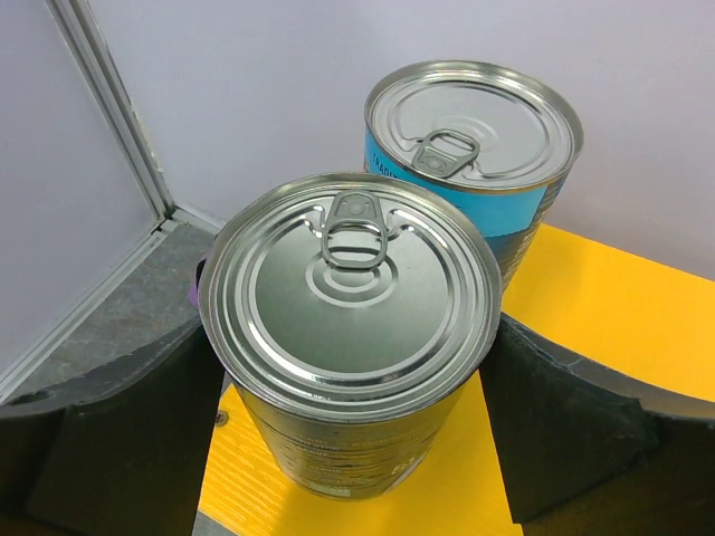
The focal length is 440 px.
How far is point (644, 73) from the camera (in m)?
0.300
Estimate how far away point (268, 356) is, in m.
0.110
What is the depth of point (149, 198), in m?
0.760
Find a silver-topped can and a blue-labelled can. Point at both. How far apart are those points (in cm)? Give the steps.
Silver-topped can: at (352, 290), depth ≈ 12.0 cm
Blue-labelled can: at (475, 145), depth ≈ 16.7 cm
Offset in the image plane ≈ 7.1 cm
Depth offset = 16.7 − 12.0 = 4.7 cm
Straight-line distance = √(offset in the image plane² + depth offset²) = √(7.1² + 4.7²) = 8.5 cm
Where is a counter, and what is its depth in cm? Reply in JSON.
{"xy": [626, 313], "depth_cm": 25.0}
